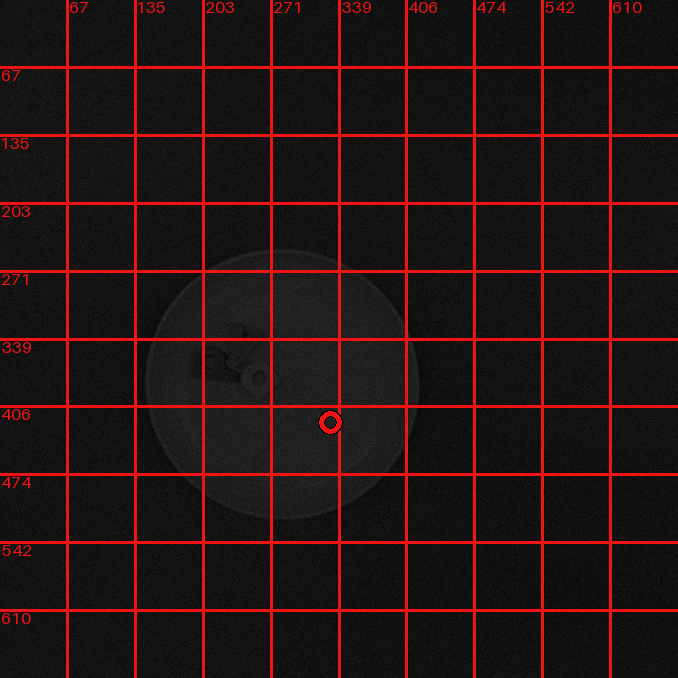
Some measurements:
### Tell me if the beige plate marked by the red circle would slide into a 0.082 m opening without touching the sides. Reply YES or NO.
NO

